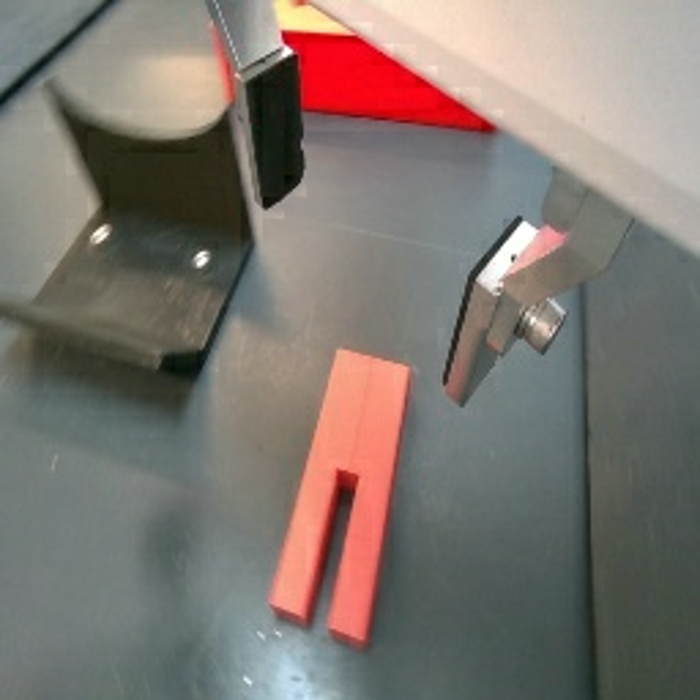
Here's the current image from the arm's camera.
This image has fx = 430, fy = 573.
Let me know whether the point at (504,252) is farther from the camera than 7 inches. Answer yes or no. no
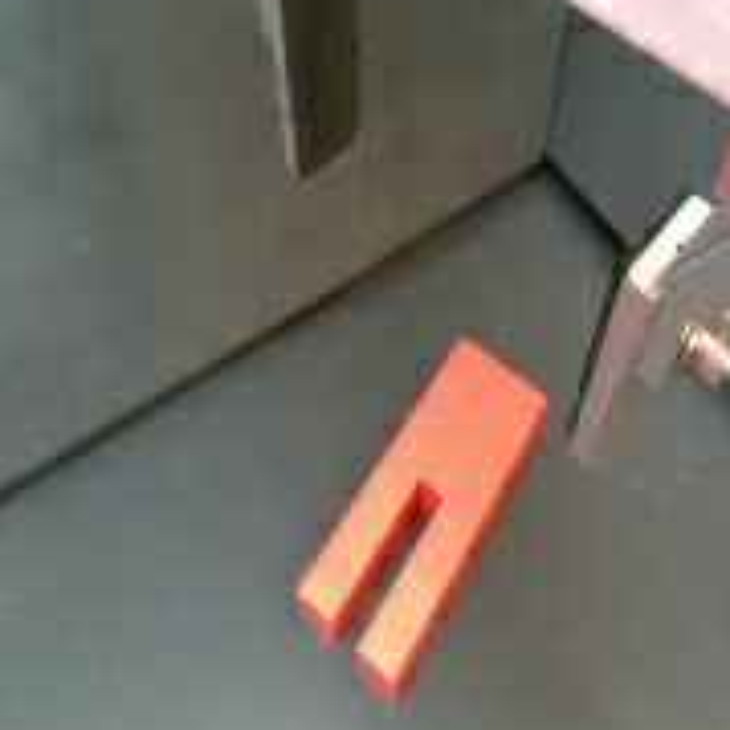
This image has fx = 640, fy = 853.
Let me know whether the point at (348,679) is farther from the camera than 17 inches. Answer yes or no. no
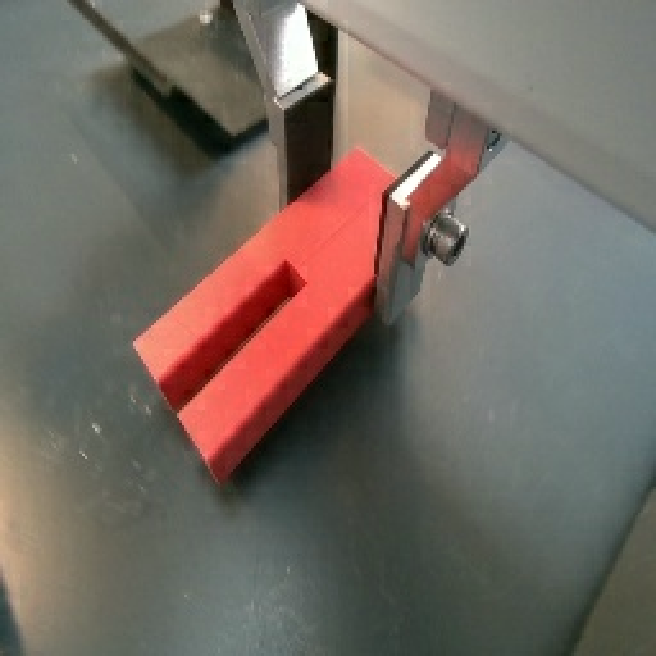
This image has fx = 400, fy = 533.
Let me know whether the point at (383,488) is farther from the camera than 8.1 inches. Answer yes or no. no
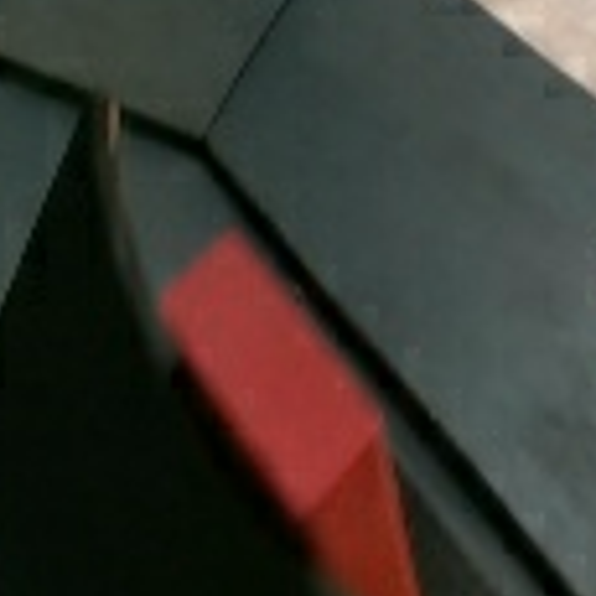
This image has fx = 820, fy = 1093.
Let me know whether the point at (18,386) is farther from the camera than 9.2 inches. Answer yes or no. no
